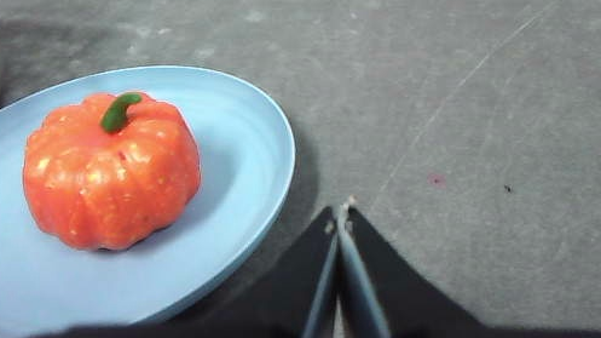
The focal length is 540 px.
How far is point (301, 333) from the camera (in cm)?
7.8
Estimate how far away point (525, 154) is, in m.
0.308
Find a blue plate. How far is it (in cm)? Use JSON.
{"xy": [17, 285], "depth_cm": 25.5}
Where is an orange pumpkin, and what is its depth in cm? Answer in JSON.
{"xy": [110, 164], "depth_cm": 23.9}
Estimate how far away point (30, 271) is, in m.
0.261
